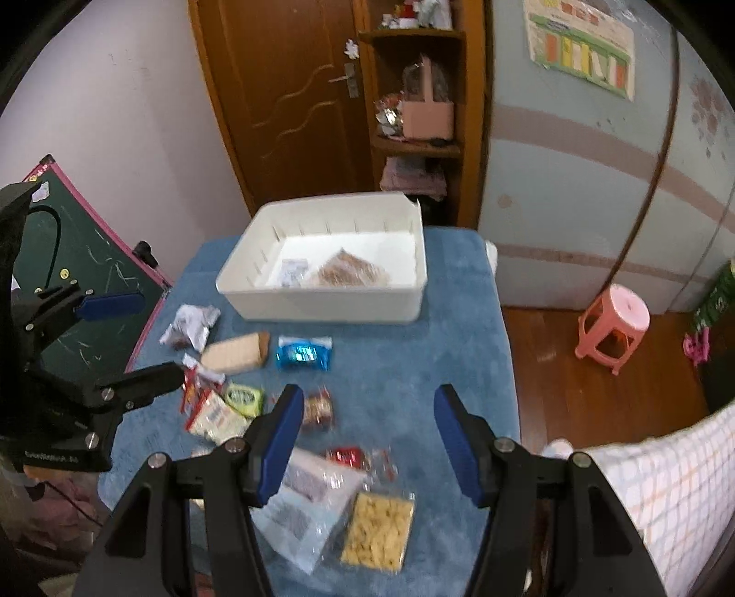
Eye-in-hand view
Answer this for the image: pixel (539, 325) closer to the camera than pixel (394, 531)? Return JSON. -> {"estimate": false}
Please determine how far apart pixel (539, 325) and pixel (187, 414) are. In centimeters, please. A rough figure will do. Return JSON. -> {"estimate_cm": 136}
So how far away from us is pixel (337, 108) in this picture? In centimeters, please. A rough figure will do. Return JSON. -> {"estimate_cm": 112}
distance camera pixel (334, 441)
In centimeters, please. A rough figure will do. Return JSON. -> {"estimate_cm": 32}
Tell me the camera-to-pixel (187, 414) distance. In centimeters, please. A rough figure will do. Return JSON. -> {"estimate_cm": 34}
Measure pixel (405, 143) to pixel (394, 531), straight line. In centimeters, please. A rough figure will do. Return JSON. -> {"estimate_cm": 100}
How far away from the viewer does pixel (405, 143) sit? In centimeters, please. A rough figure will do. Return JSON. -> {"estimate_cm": 82}
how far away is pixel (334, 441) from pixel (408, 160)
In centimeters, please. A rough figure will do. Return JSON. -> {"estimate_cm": 121}
